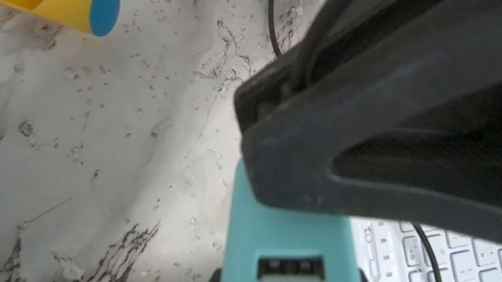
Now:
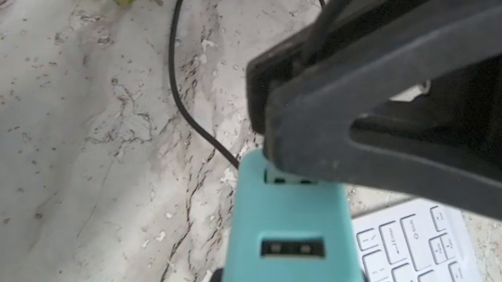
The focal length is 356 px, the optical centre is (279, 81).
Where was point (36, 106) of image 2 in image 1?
[153, 38]
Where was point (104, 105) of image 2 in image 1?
[210, 43]
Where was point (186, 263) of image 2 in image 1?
hidden
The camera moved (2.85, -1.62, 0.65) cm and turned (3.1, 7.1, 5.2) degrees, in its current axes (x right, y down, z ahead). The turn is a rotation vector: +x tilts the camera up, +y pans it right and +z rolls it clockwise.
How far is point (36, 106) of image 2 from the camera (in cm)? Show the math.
Match in image 1: (153, 38)
Lens distortion: small
With the camera's turn undone = (153, 38) rotated by (-3.1, -7.1, -5.2) degrees = (99, 70)
Parallax in x = 99 - 36 = 63 px
Pixels from centre = 99 - 279 = -180 px
Depth = (focal length * move right - pixels from centre * move ahead) / parallax = (356 * 2.85 - (-180) * 0.65) / 63 = (1014.6 - (-117)) / 63 = 1131.6 / 63 = 18.0 cm
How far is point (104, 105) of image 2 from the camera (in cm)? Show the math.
Match in image 1: (210, 43)
Lens distortion: small
With the camera's turn undone = (210, 43) rotated by (-3.1, -7.1, -5.2) degrees = (161, 70)
Parallax in x = 161 - 104 = 57 px
Pixels from centre = 161 - 279 = -118 px
Depth = (focal length * move right - pixels from centre * move ahead) / parallax = (356 * 2.85 - (-118) * 0.65) / 57 = (1014.6 - (-76.7)) / 57 = 1091.3 / 57 = 19.1 cm
